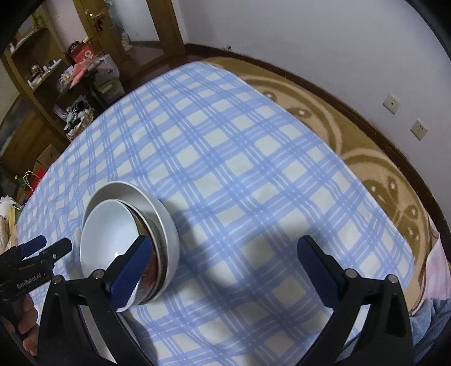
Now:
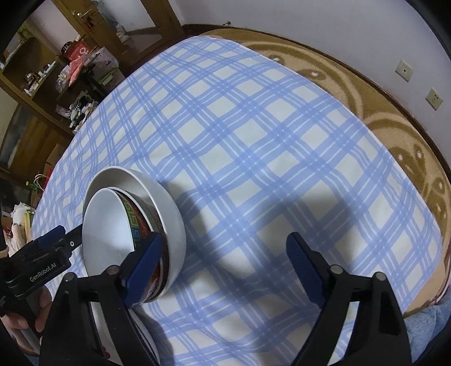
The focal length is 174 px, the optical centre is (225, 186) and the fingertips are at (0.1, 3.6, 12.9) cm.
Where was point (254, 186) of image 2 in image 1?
[239, 210]
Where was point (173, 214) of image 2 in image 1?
[171, 229]
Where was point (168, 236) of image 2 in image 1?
[168, 248]
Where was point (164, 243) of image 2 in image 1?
[163, 252]
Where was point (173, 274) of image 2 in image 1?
[167, 281]
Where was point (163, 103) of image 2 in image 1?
[164, 126]
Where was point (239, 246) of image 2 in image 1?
[224, 259]
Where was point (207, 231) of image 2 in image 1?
[197, 245]
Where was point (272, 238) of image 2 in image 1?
[253, 254]
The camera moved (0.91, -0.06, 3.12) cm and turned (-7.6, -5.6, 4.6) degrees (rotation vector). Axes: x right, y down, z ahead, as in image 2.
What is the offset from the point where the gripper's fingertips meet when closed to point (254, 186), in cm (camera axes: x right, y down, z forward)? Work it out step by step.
Same point in image 1: (239, 210)
Lens distortion: small
With the camera's turn undone = (239, 210) rotated by (7.6, 5.6, -4.6) degrees = (257, 185)
Disparity in x = 257 - 254 = 3 px, too small to triangulate
Estimated depth: about 16.7 cm
Right of the camera = (x - centre x) * depth / focal length = (254 - 225) * 16.7 / 174 = 2.8 cm
Down from the camera = (y - centre y) * depth / focal length = (186 - 186) * 16.7 / 174 = 0.0 cm
From the fingertips = (right, down, depth) - fingertips = (2.8, 0.0, 16.7) - (0.1, 3.6, 12.9) = (2.7, -3.6, 3.8) cm
Would closing now pinch that exact spot? no
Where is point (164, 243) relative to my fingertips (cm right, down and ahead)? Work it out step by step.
Same point in image 1: (163, 252)
Lens distortion: large, but it mostly cancels out here
With the camera's turn undone = (163, 252) rotated by (7.6, 5.6, -4.6) degrees = (188, 229)
Disparity in x = 188 - 164 = 24 px
Pixels from centre = 188 - 225 = -37 px
Depth = (focal length * move right - pixels from centre * move ahead) / disparity = (174 * 0.91 - (-37) * 3.12) / 24 = (158.34 - (-115.44)) / 24 = 273.78 / 24 = 11.4 cm
Right of the camera: about -4.3 cm
Down from the camera: about 4.0 cm
From the fingertips = (right, down, depth) - fingertips = (-4.3, 4.0, 11.4) - (0.1, 3.6, 12.9) = (-4.4, 0.4, -1.5) cm
Would closing now pinch that exact spot? maybe
